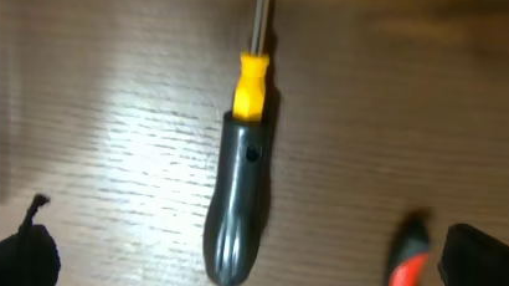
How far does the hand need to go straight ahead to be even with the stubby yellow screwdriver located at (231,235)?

5.2 centimeters

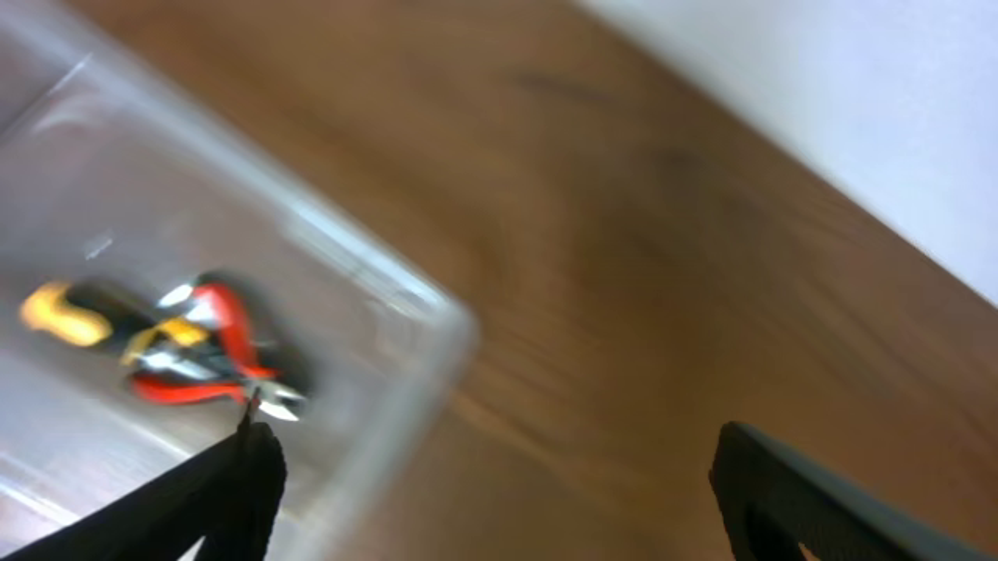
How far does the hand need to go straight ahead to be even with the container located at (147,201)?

26.1 centimeters

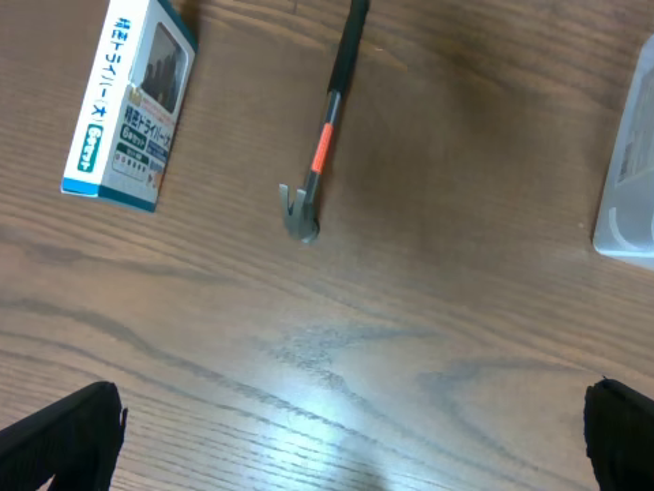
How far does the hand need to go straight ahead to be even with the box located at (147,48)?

21.7 centimeters

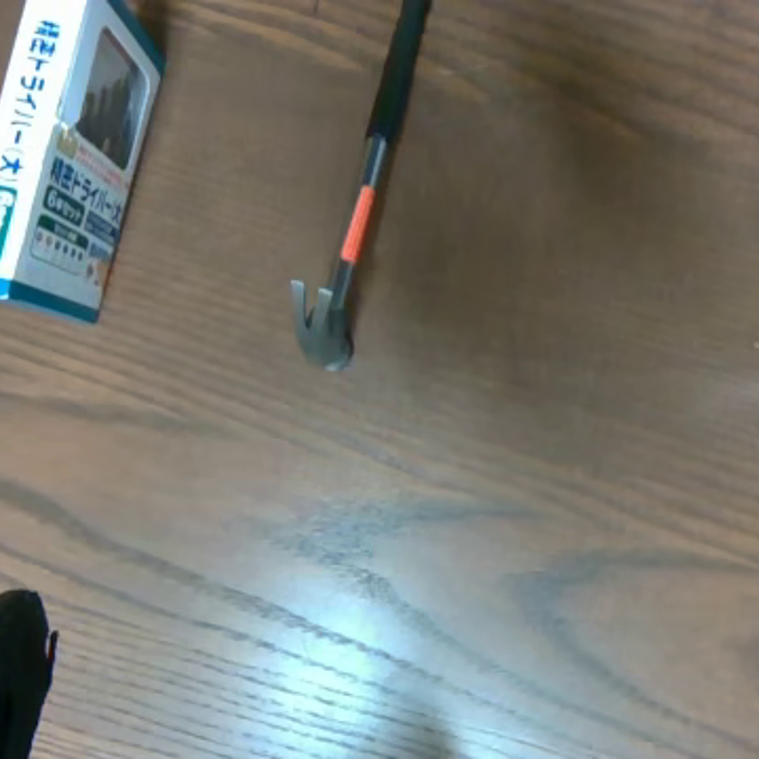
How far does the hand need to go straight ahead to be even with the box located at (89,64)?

21.9 centimeters

